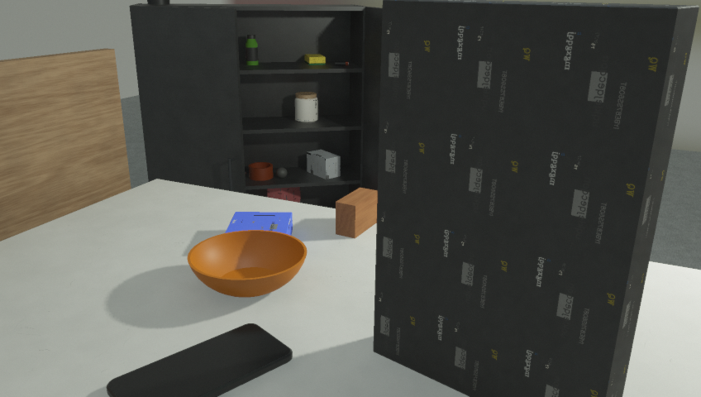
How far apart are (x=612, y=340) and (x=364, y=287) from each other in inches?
12.13

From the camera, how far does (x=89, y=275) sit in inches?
26.63

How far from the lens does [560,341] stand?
0.418 m

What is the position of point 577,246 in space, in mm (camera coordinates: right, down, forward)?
(149, 32, 392)

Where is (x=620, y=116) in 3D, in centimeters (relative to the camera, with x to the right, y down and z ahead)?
(16.1, -4.9, 35.4)

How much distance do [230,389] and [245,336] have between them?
6.9 centimetres

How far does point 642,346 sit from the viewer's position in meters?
0.553

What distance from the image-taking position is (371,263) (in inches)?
28.12

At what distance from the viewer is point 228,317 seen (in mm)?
595

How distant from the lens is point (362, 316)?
0.600 meters

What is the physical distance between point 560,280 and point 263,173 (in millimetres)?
1937

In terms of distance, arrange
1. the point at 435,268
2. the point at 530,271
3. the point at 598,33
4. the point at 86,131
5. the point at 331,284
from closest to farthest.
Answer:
the point at 598,33
the point at 530,271
the point at 435,268
the point at 331,284
the point at 86,131

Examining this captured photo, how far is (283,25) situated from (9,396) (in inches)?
77.50

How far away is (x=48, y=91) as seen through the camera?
88.0cm

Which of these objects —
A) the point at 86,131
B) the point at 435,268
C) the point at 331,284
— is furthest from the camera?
the point at 86,131

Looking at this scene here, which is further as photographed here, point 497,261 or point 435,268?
point 435,268

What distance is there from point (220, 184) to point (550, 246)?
171.9 centimetres

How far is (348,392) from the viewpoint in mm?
487

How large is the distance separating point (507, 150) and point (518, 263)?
8.1cm

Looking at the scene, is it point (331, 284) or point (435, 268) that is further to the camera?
point (331, 284)

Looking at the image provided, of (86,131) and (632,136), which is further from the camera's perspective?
(86,131)

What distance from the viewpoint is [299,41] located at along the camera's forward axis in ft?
7.546

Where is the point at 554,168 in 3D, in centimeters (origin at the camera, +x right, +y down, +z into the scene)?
(13.3, -2.0, 38.8)
